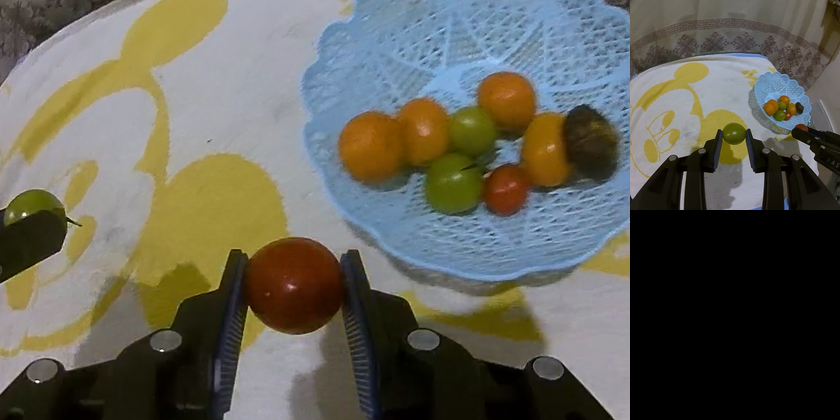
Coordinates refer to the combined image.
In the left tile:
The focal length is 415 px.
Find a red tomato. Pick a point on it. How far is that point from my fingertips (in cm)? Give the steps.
Where the fingertips would meet: pixel (294, 275), depth ≈ 12.9 cm
Red tomato: pixel (294, 285), depth ≈ 10.5 cm
Forward = object depth − fingertip depth = 10.5 − 12.9 = -2.4 cm
Right of the fingertips ≈ 0.0 cm
Down from the fingertips ≈ -0.4 cm
Total distance = √(forward² + right² + down²) = √((-2.4)² + 0.0² + (-0.4)²) = 2.4 cm
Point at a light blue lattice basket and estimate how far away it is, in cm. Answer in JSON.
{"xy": [430, 36], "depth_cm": 27.3}
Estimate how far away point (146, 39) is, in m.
0.454
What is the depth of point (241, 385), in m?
0.228
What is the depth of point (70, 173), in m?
0.395
